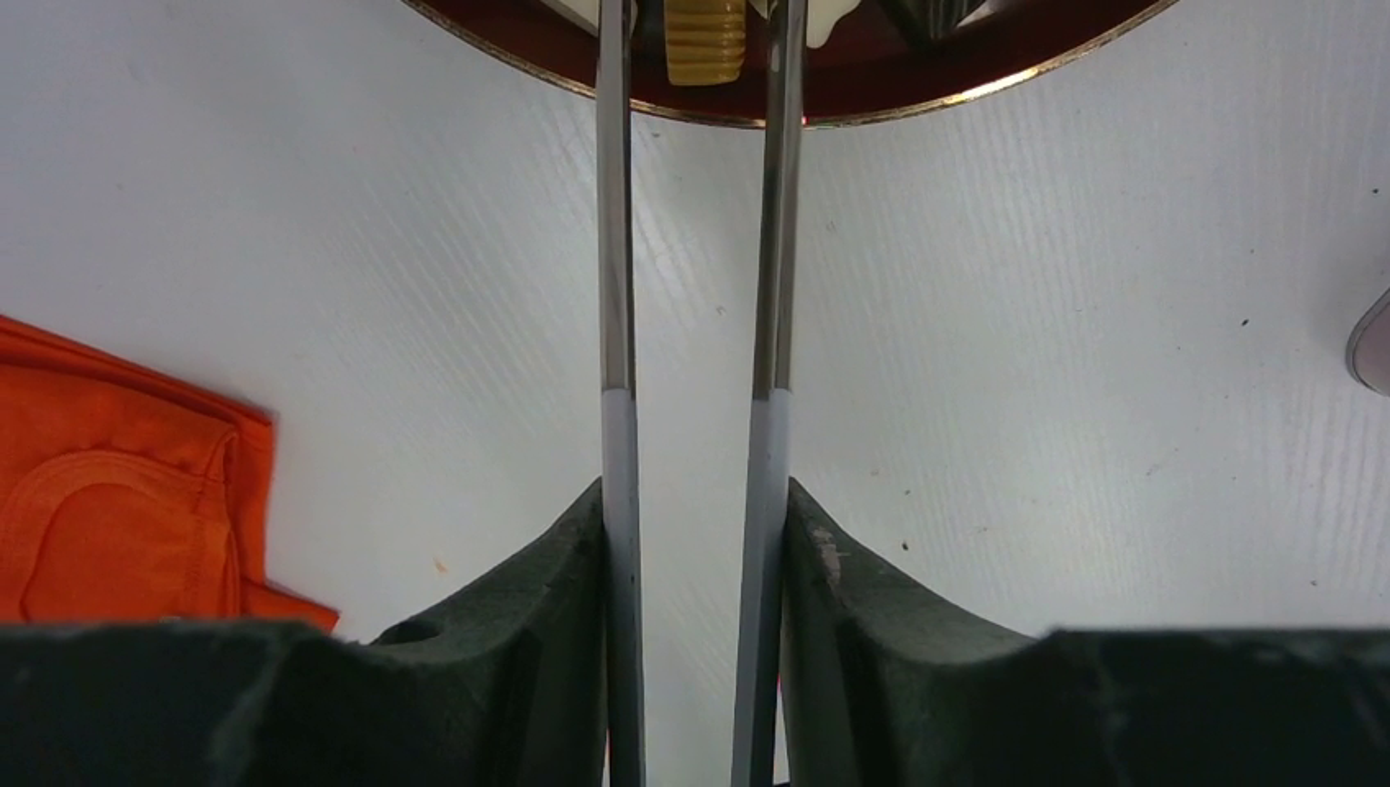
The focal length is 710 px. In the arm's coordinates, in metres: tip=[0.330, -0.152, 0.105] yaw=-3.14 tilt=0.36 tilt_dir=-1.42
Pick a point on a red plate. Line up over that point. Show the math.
Red plate: at (876, 81)
Spot straight below the gripper: (714, 309)
Error right in the picture ≈ 0.041 m
Error up in the picture ≈ 0.070 m
Picture right, in the arm's axes = (cos(yaw), sin(yaw)) = (cos(-3.14), sin(-3.14)) = (-1.000, -0.002)
Picture up, in the arm's axes = (-sin(yaw), cos(yaw)) = (0.002, -1.000)
Move = error right × picture right + error up × picture up = 0.041 × (-1.000, -0.002) + 0.070 × (0.002, -1.000) = (-0.041, -0.070) m
New position = tip + move = (0.330, -0.152) + (-0.041, -0.070) = (0.289, -0.222) m
Distance to move = √((-0.041)² + (-0.070)²) = 0.081 m
Lined up before the move (within 0.02 m)? 0.081 ≥ 0.02, so no
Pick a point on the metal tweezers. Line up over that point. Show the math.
Metal tweezers: at (764, 515)
Spot straight below the gripper: (714, 309)
Error right in the picture ≈ 0.013 m
Error up in the picture ≈ 0.018 m, ignoring height (the point only appears below the landing spot because of the viewpoint)
Picture right, in the arm's axes = (cos(yaw), sin(yaw)) = (cos(-3.14), sin(-3.14)) = (-1.000, -0.002)
Picture up, in the arm's axes = (-sin(yaw), cos(yaw)) = (0.002, -1.000)
Move = error right × picture right + error up × picture up = 0.013 × (-1.000, -0.002) + 0.018 × (0.002, -1.000) = (-0.013, -0.018) m
New position = tip + move = (0.330, -0.152) + (-0.013, -0.018) = (0.317, -0.170) m
Distance to move = √((-0.013)² + (-0.018)²) = 0.022 m
Lined up before the move (within 0.02 m)? 0.022 ≥ 0.02, so no
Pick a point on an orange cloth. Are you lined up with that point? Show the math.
Orange cloth: at (136, 454)
Spot straight below the gripper: (714, 309)
Error right in the picture ≈ -0.196 m
Error up in the picture ≈ -0.046 m
Picture right, in the arm's axes = (cos(yaw), sin(yaw)) = (cos(-3.14), sin(-3.14)) = (-1.000, -0.002)
Picture up, in the arm's axes = (-sin(yaw), cos(yaw)) = (0.002, -1.000)
Move = error right × picture right + error up × picture up = -0.196 × (-1.000, -0.002) + (-0.046) × (0.002, -1.000) = (0.196, 0.046) m
New position = tip + move = (0.330, -0.152) + (0.196, 0.046) = (0.526, -0.106) m
Distance to move = √(0.196² + 0.046²) = 0.201 m
Lined up (within 0.02 m)? 0.201 ≥ 0.02, so no
